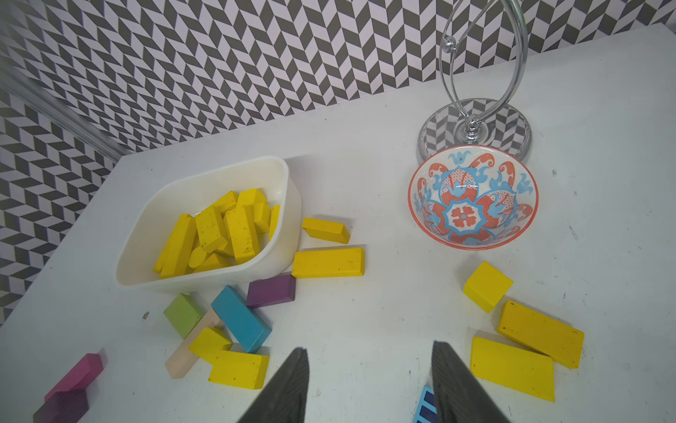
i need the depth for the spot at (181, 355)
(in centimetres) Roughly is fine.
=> 28 centimetres
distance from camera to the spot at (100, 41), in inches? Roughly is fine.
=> 16 inches
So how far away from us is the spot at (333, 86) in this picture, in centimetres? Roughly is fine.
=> 46 centimetres
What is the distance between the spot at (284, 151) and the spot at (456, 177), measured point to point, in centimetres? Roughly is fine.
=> 30 centimetres
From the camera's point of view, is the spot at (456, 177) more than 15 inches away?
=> no
